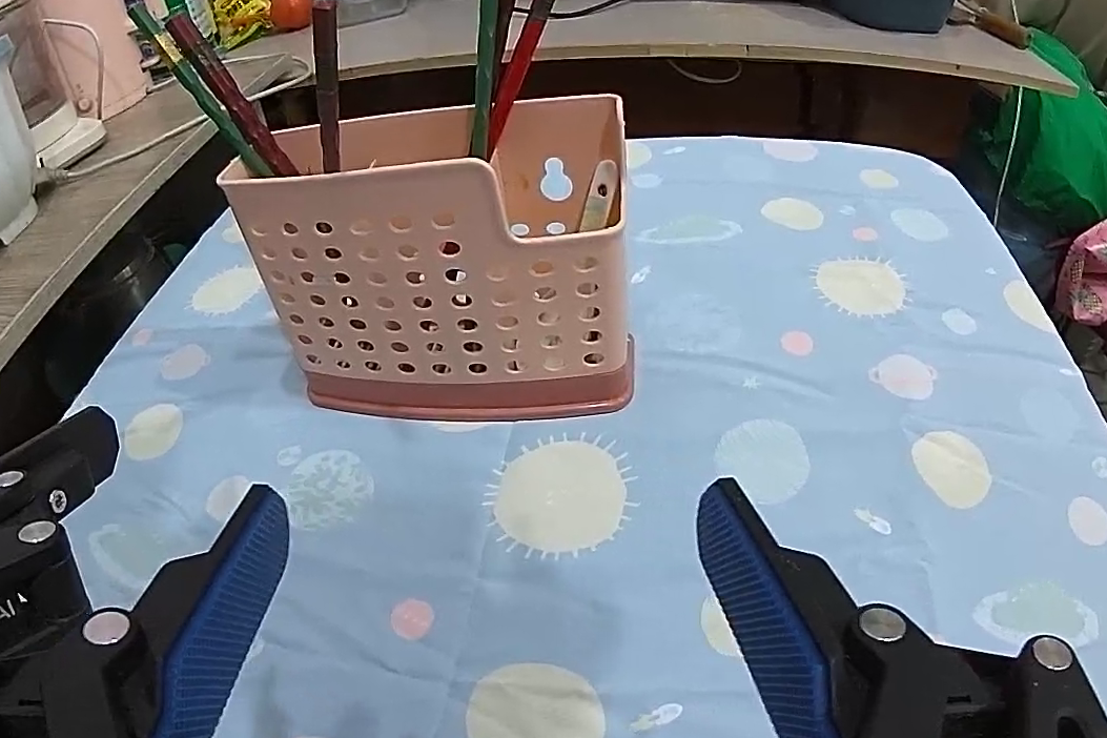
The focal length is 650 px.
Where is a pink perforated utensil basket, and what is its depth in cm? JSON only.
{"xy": [433, 282], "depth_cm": 29.1}
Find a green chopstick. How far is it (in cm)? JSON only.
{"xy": [152, 31], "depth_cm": 25.5}
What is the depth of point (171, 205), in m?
0.735
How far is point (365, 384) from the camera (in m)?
0.347
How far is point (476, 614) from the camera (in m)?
0.258
